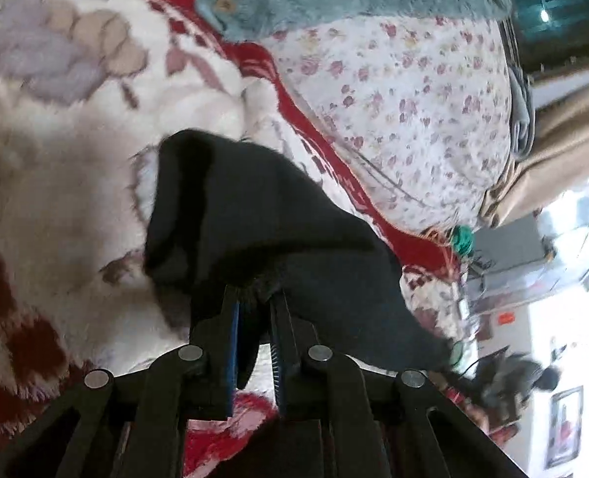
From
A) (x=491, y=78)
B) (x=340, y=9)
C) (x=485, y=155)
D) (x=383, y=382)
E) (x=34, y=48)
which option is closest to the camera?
(x=383, y=382)

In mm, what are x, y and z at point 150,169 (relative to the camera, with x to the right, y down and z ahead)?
(-78, -38, 151)

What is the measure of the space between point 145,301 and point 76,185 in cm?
6.4

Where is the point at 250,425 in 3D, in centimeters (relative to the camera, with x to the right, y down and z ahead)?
(-2.1, 10.5, 14.7)

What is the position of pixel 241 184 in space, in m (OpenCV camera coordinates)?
(-0.027, -0.029, 0.155)

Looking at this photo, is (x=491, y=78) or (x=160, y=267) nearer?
(x=160, y=267)

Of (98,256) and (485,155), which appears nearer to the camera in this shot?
(98,256)

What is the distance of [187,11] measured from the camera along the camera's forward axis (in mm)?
254

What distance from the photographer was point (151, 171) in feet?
0.497

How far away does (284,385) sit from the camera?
0.240ft

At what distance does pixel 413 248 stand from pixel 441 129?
1.128ft

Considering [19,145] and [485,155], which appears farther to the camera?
[485,155]

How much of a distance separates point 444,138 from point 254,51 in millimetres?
582

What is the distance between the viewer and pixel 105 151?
0.129 meters

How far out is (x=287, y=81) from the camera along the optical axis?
0.440 m

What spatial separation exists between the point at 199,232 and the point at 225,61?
0.769 feet

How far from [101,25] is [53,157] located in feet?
0.406

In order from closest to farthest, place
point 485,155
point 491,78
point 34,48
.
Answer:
point 34,48 < point 491,78 < point 485,155

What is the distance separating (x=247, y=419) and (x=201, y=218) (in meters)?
0.111

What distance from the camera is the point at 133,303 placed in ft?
0.405

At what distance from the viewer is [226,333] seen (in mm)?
87

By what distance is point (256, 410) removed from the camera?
0.150 m

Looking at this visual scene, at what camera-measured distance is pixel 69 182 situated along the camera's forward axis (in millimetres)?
108
